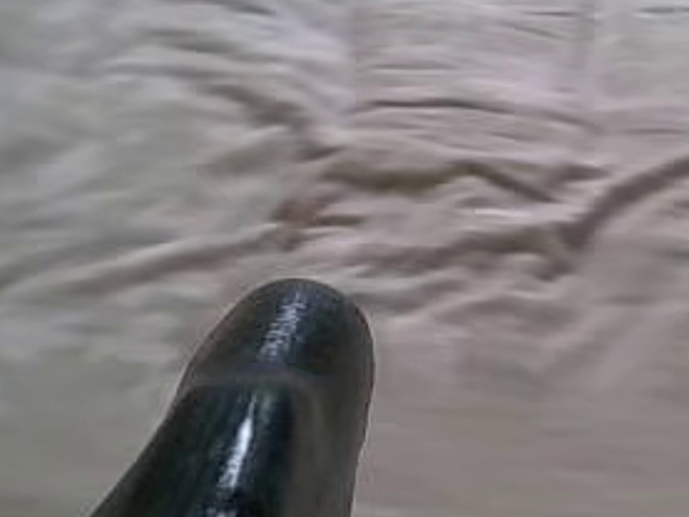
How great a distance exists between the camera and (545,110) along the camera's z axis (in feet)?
1.778

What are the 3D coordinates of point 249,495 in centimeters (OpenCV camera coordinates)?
(-0.6, 1.5, 6.6)

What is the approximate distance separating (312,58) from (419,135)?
0.090 m

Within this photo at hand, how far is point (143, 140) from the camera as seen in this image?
1.690 feet

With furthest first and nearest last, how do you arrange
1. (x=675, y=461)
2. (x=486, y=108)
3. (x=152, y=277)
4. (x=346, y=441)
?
1. (x=486, y=108)
2. (x=152, y=277)
3. (x=675, y=461)
4. (x=346, y=441)

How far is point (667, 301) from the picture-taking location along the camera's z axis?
432 millimetres

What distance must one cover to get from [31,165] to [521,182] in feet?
0.758

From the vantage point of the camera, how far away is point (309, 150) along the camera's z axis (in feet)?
1.681

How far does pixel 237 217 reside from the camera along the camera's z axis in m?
0.474

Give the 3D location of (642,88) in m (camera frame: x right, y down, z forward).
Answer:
(0.170, -0.098, 0.560)

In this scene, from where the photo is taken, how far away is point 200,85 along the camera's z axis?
552 mm

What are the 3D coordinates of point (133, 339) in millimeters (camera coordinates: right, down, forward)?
(-83, 33, 421)

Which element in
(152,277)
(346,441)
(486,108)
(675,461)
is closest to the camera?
(346,441)

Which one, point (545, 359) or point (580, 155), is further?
point (580, 155)

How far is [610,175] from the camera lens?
498mm

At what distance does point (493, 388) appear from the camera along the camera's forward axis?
39.7 cm

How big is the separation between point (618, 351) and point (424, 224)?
11.2 centimetres

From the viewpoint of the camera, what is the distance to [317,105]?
1.778 feet

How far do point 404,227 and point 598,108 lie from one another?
15.1 cm

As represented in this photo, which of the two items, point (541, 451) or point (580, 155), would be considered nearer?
point (541, 451)

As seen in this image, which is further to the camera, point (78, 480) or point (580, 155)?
point (580, 155)

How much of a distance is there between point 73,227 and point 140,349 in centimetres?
8.1

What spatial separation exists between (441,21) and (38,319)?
30.5cm
